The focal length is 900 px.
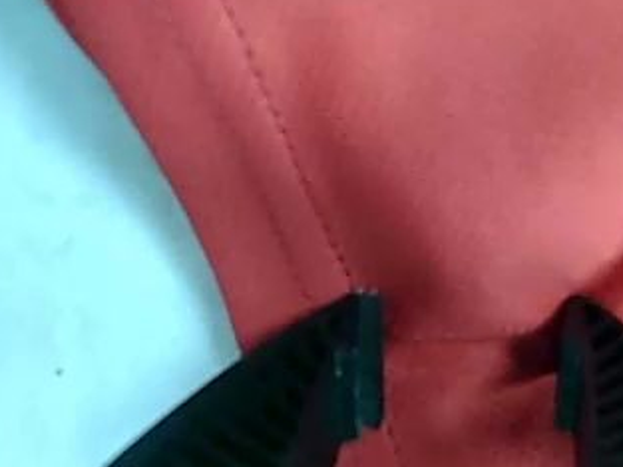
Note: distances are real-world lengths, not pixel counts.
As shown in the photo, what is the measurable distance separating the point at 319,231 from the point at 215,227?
0.01 metres

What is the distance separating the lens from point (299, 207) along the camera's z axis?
0.13m

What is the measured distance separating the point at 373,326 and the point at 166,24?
5.2 cm

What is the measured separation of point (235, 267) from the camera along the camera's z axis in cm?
13.7

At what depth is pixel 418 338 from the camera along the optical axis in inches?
5.58

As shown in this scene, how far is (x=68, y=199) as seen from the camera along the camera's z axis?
0.14 meters

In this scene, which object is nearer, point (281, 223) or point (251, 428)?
point (251, 428)

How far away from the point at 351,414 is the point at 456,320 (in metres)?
0.02

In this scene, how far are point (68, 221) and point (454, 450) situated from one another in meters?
0.07

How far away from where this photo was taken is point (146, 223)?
0.14 meters

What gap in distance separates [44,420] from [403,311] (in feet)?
0.19

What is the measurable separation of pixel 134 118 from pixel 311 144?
0.03 meters

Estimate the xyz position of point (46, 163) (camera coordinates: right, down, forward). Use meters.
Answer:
(-0.039, -0.010, 0.139)

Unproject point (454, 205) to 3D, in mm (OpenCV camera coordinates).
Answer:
(20, -4, 128)

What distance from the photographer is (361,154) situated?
0.420 ft

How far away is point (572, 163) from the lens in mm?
128

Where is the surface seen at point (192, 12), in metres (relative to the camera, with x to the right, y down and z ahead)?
(-0.016, -0.031, 0.126)

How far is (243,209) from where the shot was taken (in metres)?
0.14

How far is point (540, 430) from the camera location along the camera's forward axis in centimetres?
14.2
